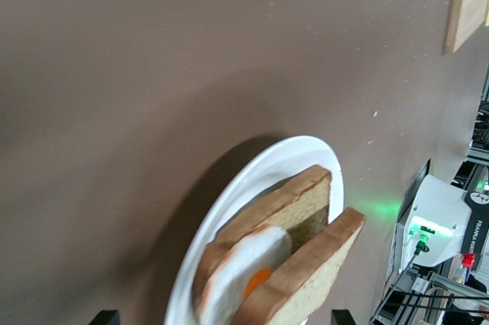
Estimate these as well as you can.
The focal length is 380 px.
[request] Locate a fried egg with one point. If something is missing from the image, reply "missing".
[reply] 238,276
